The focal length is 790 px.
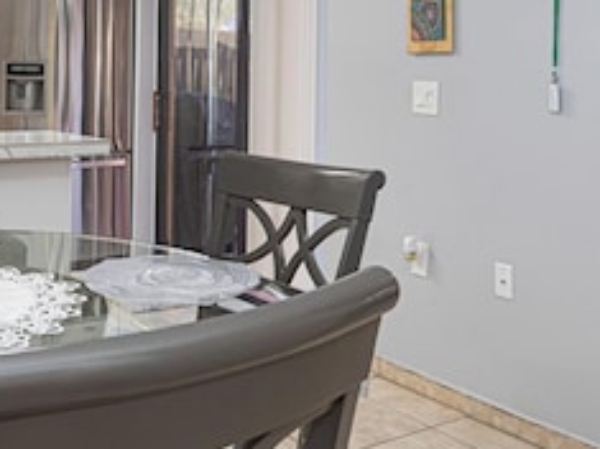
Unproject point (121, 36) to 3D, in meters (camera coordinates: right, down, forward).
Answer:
(-1.08, -1.13, 4.55)

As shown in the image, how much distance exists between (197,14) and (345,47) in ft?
4.70

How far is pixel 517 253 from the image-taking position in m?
2.85

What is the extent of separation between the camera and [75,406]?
1.59 feet

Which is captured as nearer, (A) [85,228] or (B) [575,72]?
(B) [575,72]

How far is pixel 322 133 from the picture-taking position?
361 centimetres

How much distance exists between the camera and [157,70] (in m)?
4.73

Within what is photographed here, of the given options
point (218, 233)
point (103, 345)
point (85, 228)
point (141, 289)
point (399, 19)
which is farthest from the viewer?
point (85, 228)

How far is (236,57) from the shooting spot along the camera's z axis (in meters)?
4.39

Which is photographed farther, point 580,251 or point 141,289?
point 580,251

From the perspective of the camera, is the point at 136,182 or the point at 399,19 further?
the point at 136,182

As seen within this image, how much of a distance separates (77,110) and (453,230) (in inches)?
93.9

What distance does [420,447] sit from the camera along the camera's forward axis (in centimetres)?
280

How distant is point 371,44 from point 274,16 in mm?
1216

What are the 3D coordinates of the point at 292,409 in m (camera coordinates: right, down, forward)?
(-0.01, 0.14, 0.64)

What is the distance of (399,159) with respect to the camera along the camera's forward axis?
319cm

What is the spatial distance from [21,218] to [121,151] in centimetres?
209

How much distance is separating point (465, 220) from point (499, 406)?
65cm

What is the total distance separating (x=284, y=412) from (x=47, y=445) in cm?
20

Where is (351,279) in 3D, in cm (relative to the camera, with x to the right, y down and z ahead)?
(4, 4, 69)

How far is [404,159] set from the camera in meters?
3.18

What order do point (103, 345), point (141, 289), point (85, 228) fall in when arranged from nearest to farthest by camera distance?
point (103, 345) < point (141, 289) < point (85, 228)

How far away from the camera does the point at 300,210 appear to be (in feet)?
6.22
